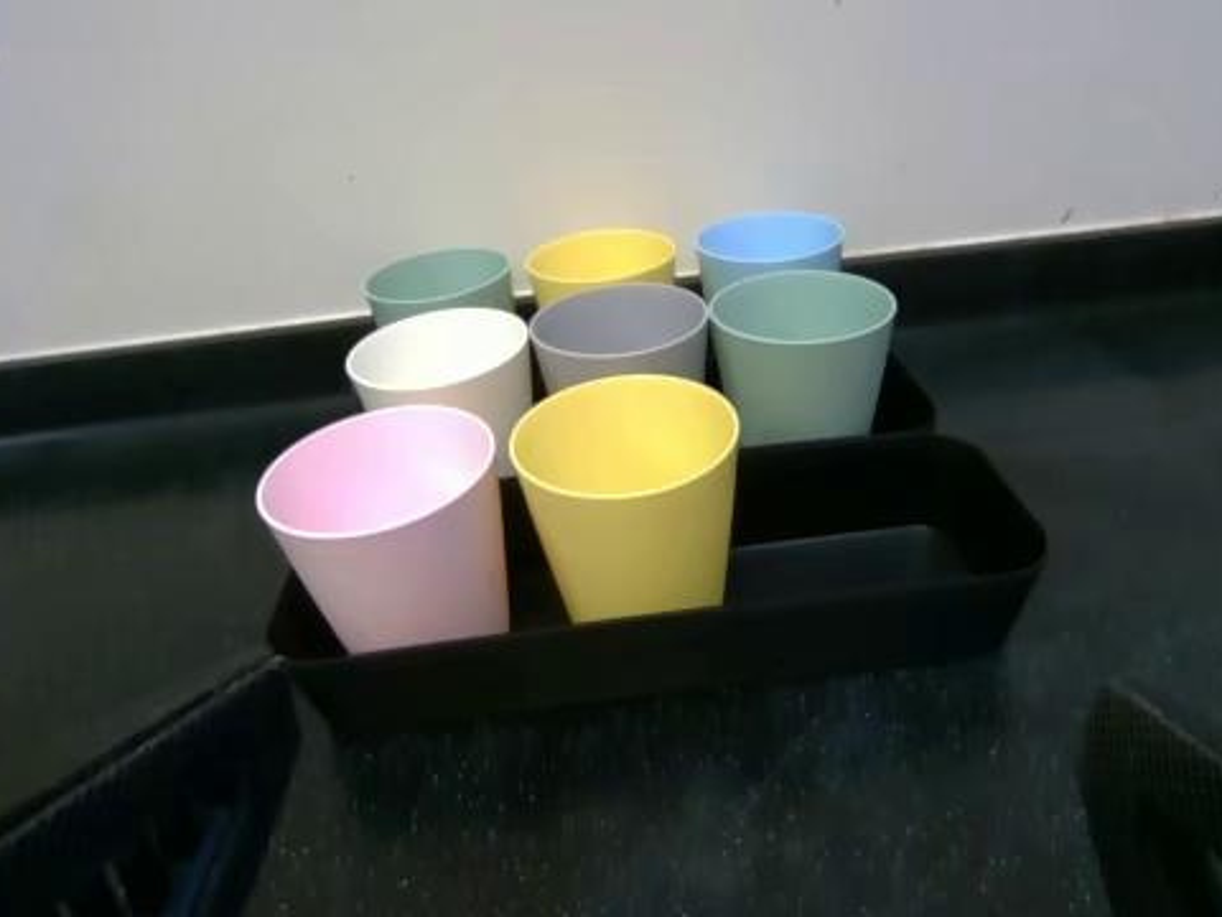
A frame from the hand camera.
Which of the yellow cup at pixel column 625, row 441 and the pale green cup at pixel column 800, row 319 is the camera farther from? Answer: The pale green cup.
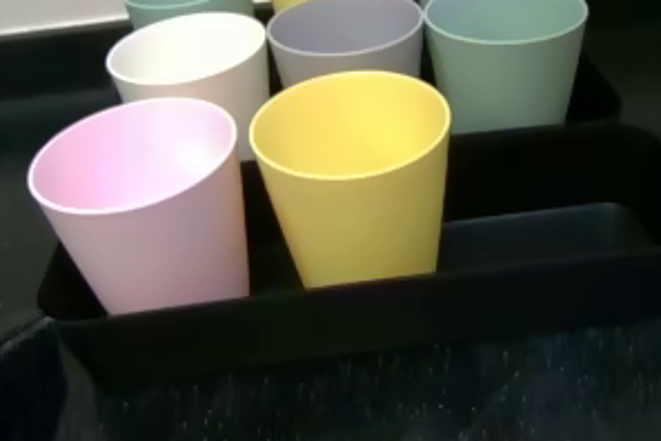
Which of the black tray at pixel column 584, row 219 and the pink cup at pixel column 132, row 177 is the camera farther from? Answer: The black tray.
